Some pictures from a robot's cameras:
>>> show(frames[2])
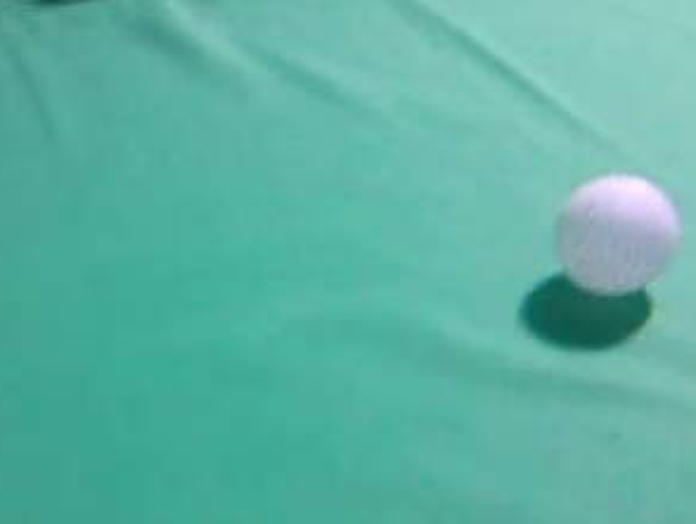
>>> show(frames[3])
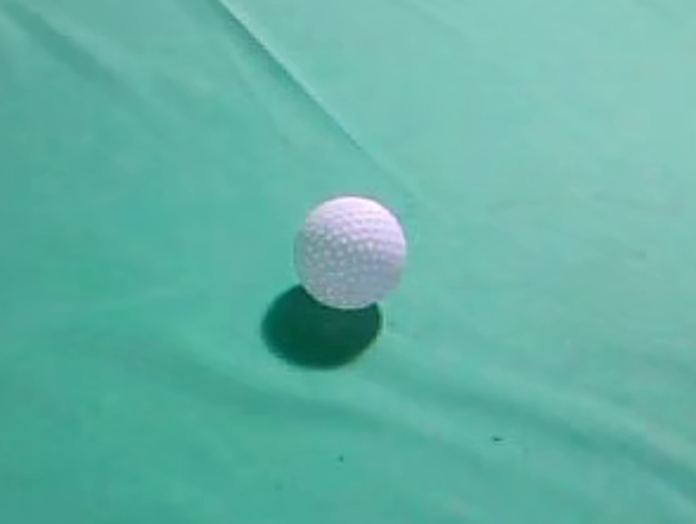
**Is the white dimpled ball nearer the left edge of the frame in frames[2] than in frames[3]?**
No.

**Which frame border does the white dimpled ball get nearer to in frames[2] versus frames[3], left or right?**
Right.

